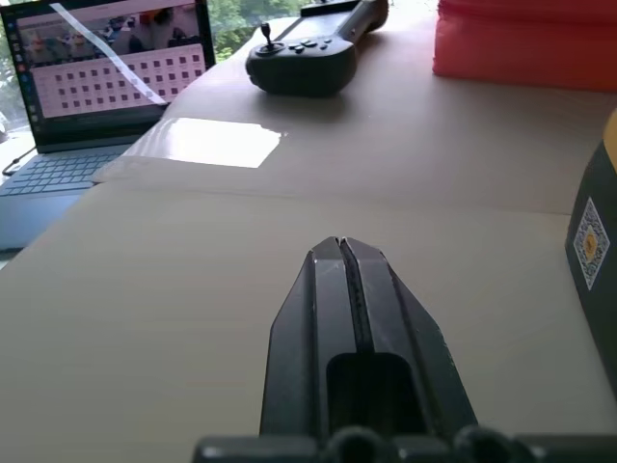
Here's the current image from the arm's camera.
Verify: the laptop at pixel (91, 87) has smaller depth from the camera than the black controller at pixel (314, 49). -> No
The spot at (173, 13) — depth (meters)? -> About 0.635 m
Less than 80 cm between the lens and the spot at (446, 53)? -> Yes
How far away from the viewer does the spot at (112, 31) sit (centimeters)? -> About 65.5 cm
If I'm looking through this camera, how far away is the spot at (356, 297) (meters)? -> About 0.071 m
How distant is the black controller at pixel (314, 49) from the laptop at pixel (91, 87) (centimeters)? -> About 57.7 cm
